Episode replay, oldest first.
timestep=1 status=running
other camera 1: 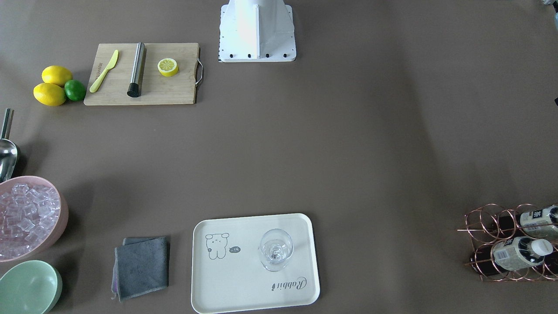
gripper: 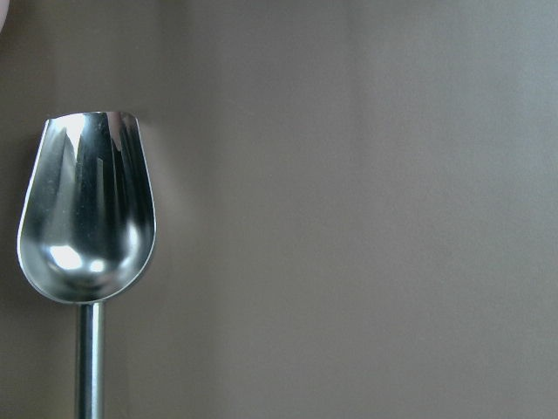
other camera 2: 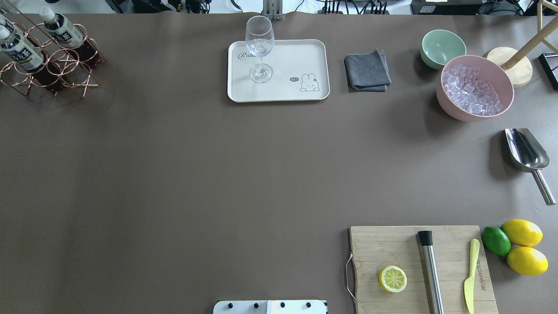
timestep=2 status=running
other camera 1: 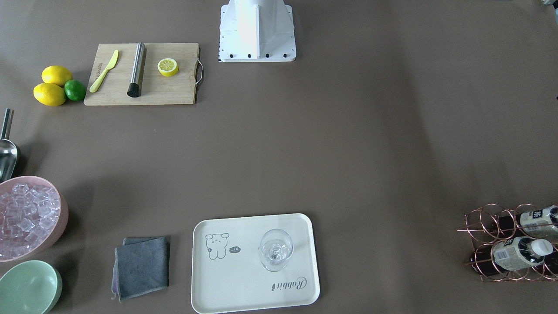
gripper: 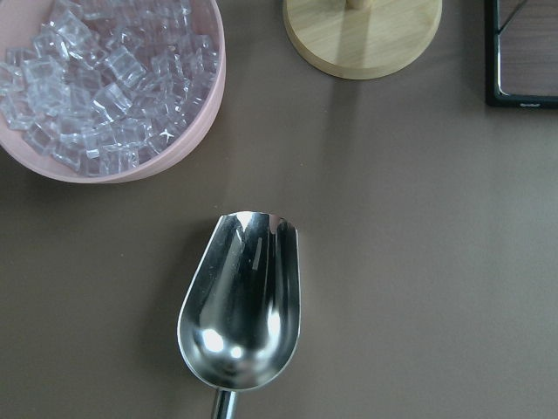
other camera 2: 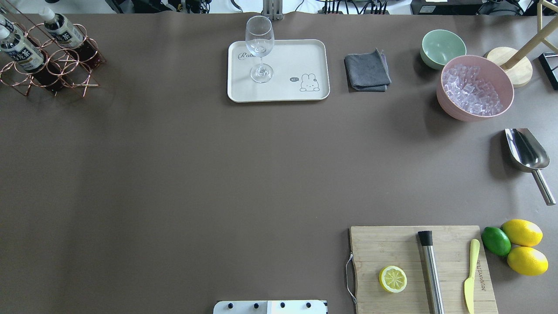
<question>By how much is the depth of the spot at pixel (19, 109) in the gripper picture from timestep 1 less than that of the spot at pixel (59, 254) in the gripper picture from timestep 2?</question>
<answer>6.3 centimetres</answer>
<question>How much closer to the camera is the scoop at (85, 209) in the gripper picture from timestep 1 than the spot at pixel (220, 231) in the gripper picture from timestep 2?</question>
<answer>4.8 centimetres</answer>
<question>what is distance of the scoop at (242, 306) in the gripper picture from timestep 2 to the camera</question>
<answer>Approx. 33.5 centimetres</answer>
